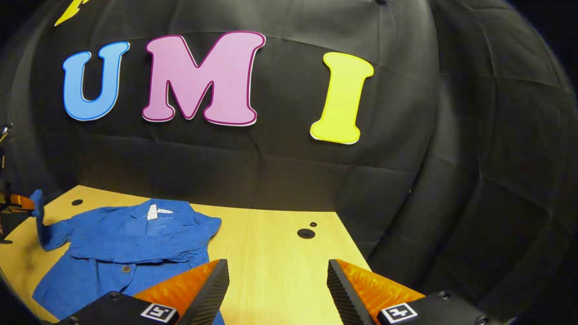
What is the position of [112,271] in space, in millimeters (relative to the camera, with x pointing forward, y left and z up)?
(264, 374, -264)

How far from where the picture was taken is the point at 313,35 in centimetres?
50.2

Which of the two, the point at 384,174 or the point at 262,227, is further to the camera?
the point at 384,174

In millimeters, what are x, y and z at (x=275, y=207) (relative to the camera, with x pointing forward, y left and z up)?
(708, 44, -177)

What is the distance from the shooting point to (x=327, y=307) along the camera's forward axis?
31.0 cm

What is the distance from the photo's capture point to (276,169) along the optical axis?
643 millimetres

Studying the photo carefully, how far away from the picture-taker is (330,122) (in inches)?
23.65

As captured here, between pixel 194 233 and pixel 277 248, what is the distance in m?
0.227

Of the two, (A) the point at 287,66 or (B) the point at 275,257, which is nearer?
(B) the point at 275,257

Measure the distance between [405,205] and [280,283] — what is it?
60.2 cm

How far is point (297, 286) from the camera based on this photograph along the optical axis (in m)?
0.365

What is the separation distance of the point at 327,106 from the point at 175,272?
24.33 inches

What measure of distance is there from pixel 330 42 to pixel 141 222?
814mm

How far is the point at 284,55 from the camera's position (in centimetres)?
51.2

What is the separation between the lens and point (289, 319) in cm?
27.2

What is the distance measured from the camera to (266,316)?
27.4 centimetres
